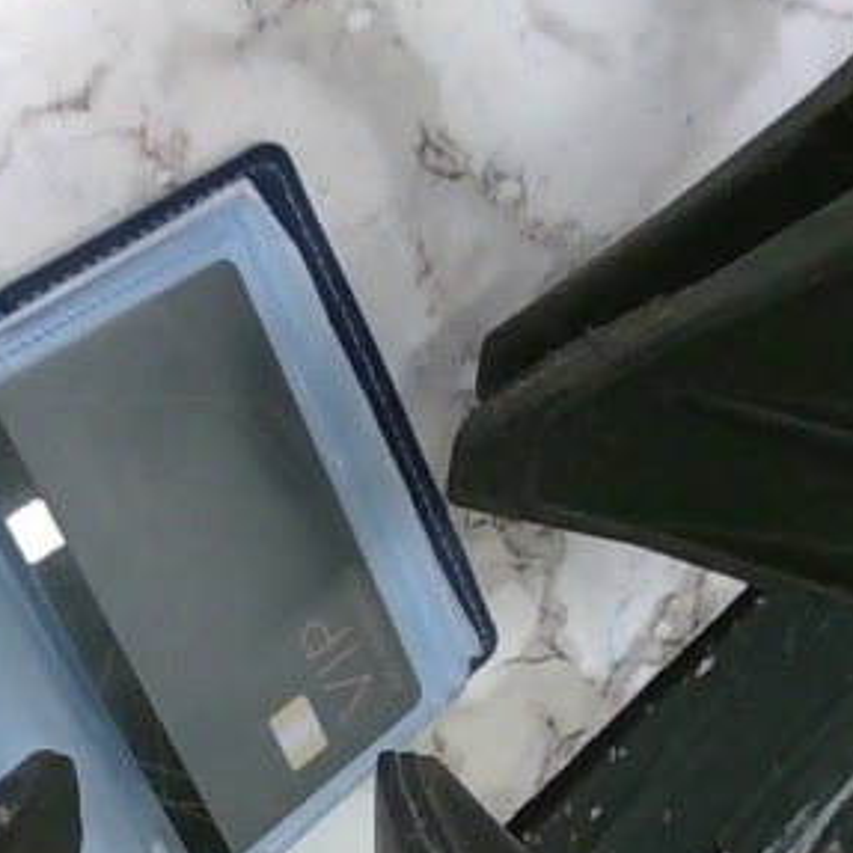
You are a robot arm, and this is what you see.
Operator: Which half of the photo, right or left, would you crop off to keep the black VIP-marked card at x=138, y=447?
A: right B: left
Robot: A
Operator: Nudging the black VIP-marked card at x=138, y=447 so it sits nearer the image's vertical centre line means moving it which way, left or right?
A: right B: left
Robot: A
